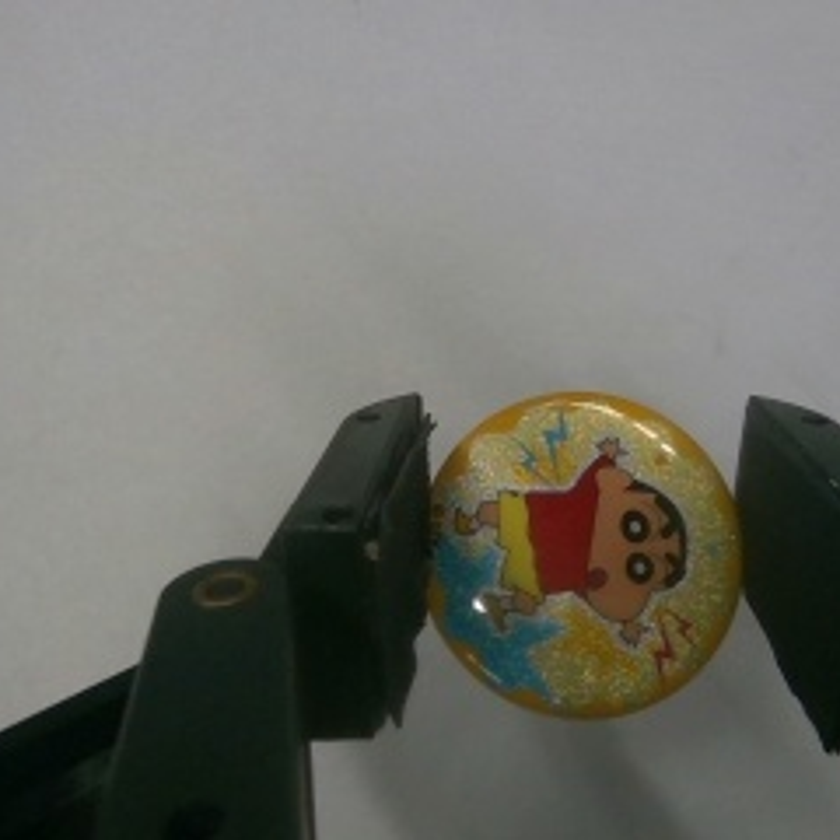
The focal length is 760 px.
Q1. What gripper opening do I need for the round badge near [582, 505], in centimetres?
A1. 3.5cm

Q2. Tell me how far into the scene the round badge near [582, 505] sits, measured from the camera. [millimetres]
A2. 88mm

